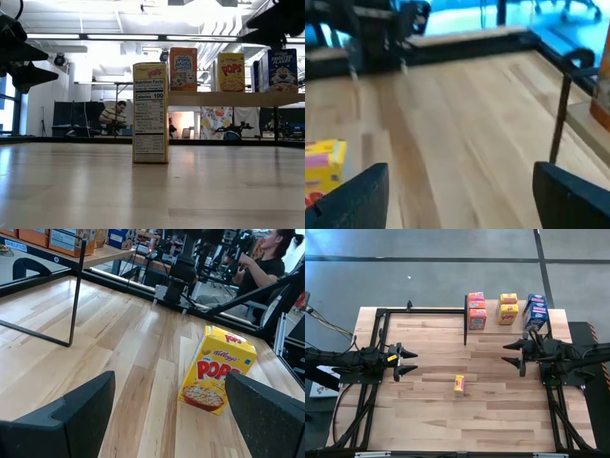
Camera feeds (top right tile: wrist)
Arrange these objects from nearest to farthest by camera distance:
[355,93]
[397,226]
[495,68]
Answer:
[397,226] < [355,93] < [495,68]

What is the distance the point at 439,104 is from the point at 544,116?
0.601ft

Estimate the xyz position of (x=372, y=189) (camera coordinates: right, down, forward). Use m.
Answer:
(-0.022, 0.019, 0.084)

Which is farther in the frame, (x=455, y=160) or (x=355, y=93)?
(x=355, y=93)

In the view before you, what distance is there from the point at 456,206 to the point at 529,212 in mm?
86

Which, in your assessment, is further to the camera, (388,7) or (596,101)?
(388,7)

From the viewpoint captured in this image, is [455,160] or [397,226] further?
[455,160]

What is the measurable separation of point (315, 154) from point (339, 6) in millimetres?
264

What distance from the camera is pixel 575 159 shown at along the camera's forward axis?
0.47m

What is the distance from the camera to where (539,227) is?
0.38 m

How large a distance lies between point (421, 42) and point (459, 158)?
1.369 ft

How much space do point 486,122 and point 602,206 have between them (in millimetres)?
475

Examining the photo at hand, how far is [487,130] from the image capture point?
530 mm

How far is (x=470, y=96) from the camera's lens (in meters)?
0.62

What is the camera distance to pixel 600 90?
276 millimetres

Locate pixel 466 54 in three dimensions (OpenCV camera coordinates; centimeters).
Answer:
(1.9, -13.8, 75.8)

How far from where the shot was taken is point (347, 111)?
58.2 centimetres

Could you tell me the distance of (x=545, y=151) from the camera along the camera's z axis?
0.48 m

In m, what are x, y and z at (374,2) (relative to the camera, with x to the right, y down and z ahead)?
(-0.128, -0.172, 0.499)

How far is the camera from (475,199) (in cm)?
41.0

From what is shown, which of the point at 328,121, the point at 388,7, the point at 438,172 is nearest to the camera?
the point at 438,172

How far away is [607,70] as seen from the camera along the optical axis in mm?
264

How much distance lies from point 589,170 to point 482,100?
0.739 feet
